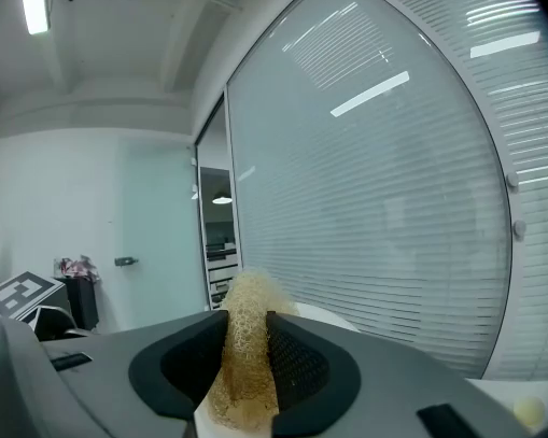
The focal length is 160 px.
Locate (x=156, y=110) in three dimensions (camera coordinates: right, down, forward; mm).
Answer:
(-1527, -1521, 1629)

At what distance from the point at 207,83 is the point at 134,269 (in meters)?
2.182

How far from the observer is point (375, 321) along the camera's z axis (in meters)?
0.407

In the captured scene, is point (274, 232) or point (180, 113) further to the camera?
point (180, 113)

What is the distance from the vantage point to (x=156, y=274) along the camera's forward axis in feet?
4.435

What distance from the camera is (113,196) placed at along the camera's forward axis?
1173 mm

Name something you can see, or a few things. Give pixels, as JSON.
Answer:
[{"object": "scrubber", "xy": [244, 369]}, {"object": "plate", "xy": [331, 319]}]

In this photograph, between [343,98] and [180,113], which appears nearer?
[343,98]

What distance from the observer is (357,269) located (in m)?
0.465

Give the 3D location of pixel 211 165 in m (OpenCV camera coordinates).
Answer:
(-0.893, -0.800, 2.196)

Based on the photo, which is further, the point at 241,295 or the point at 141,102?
the point at 141,102

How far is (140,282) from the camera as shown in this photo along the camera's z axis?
123.1 centimetres

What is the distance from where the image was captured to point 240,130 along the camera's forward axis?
0.944 metres

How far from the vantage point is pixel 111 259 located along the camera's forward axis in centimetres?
108.2

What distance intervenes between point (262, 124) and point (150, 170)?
1.466 metres

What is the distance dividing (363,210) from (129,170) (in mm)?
2050

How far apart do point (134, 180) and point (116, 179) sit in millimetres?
189

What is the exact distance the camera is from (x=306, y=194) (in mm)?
609
